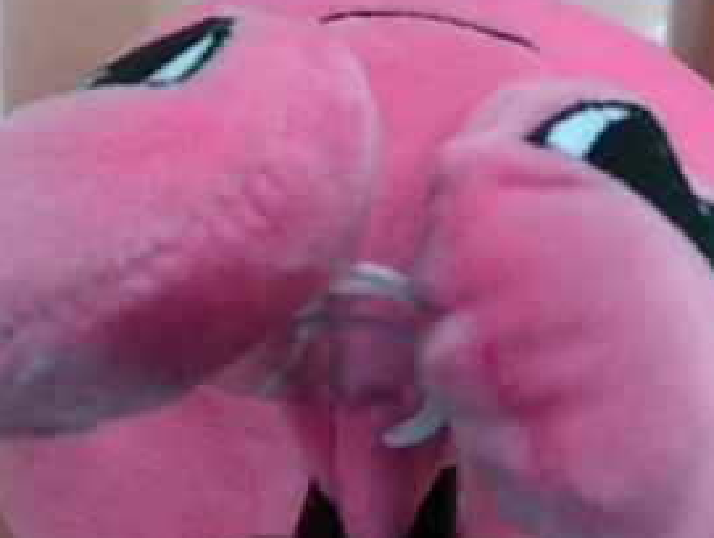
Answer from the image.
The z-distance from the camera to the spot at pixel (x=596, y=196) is 11.5 centimetres.
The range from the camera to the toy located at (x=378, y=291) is 12.9 centimetres.
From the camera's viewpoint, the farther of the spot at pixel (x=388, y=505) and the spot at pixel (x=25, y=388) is the spot at pixel (x=388, y=505).
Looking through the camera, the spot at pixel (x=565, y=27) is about 15.4 centimetres away.
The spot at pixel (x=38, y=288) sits 11.3 centimetres from the camera.
